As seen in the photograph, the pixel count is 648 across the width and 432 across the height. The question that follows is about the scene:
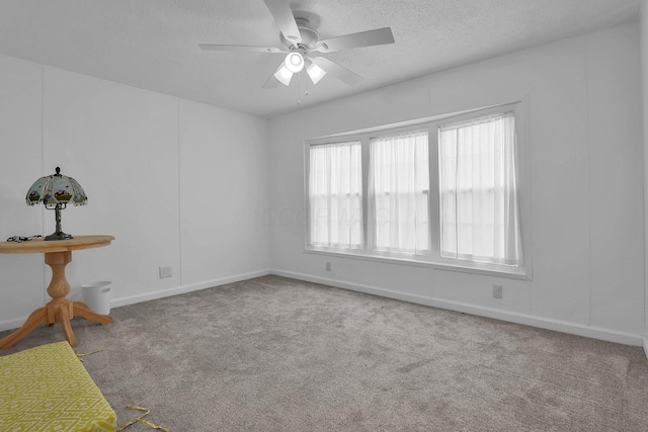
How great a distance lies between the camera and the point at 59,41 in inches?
110

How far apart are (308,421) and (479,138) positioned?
2.98 m

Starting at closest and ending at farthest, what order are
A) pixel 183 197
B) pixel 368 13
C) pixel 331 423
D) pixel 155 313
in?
pixel 331 423 → pixel 368 13 → pixel 155 313 → pixel 183 197

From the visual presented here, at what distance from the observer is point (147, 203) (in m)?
4.02

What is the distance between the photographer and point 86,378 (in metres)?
1.36

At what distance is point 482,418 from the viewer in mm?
1700

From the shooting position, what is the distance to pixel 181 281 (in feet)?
14.2

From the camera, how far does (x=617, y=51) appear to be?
2627 millimetres

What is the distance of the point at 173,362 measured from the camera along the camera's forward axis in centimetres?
236

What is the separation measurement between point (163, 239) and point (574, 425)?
4142 mm

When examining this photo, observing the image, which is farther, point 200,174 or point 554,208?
point 200,174

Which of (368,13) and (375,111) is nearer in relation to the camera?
(368,13)

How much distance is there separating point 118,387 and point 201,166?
3072 millimetres

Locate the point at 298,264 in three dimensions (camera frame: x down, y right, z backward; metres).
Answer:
(0.72, -0.38, -5.02)

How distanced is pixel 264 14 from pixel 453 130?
222cm

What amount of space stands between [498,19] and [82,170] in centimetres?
408

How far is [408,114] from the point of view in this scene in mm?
3783

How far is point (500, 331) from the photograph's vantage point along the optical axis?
9.43 ft

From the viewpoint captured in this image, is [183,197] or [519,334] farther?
[183,197]

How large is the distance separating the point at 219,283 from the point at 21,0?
3.45 m

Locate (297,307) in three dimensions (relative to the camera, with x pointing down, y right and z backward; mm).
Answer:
(982, -289, -3633)

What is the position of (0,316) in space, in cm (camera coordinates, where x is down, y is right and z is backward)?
(90, -291, -303)

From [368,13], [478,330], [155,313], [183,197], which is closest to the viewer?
[368,13]
